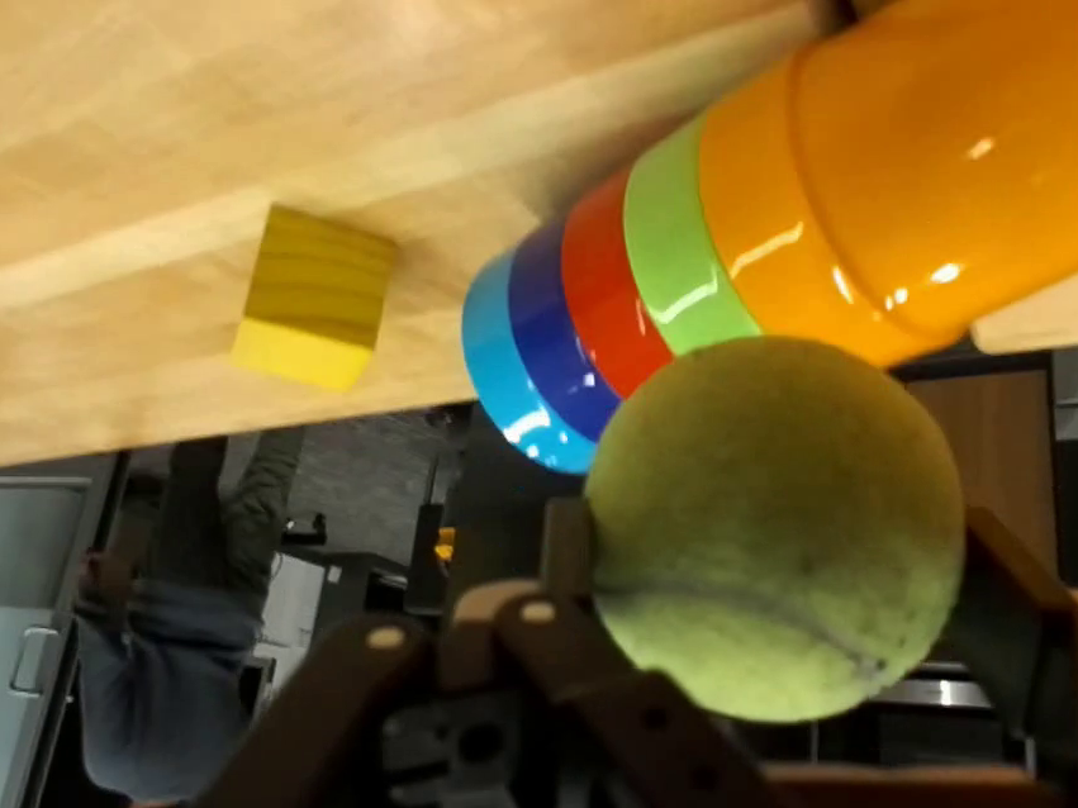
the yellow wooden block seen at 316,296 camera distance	35.9 cm
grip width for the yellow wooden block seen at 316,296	5.0 cm
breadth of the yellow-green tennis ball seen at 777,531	5.6 cm
